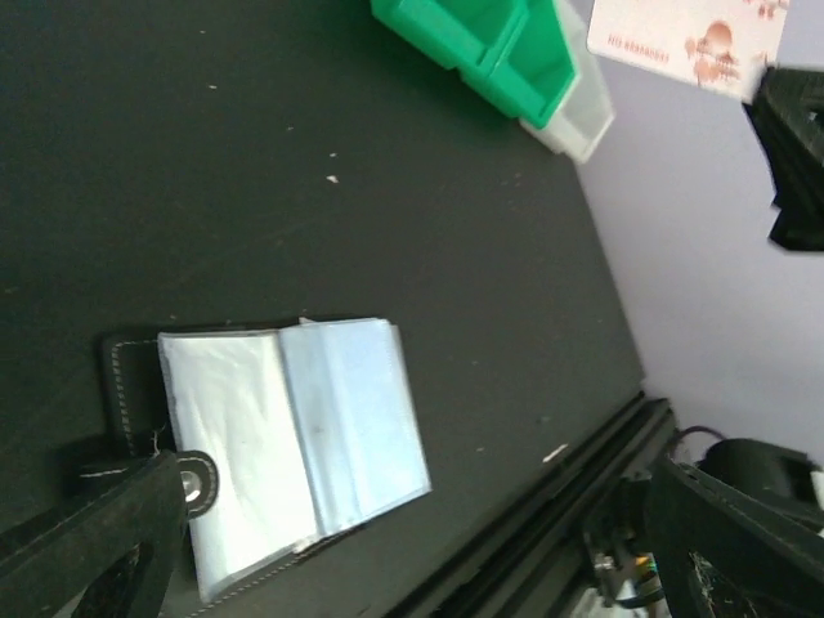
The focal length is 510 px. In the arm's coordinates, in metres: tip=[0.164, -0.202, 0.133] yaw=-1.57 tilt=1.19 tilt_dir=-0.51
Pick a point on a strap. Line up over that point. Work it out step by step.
Strap: at (195, 483)
Going straight down, the gripper lands at: (127, 523)
Gap right in the picture: about 0.006 m
Gap up in the picture: about 0.011 m
Picture right, in the arm's axes = (cos(yaw), sin(yaw)) = (cos(-1.57), sin(-1.57)) = (0.001, -1.000)
Picture up, in the arm's axes = (-sin(yaw), cos(yaw)) = (1.000, 0.001)
Move = gap right * picture right + gap up * picture up = 0.006 * (0.001, -1.000) + 0.011 * (1.000, 0.001) = (0.011, -0.006) m
Goal = tip + move = (0.164, -0.202) + (0.011, -0.006) = (0.175, -0.208) m
Distance to move = sqrt(0.011^2 + (-0.006)^2) = 0.013 m
Lined up before the move (within 0.02 m)? 0.013 < 0.02, so yes
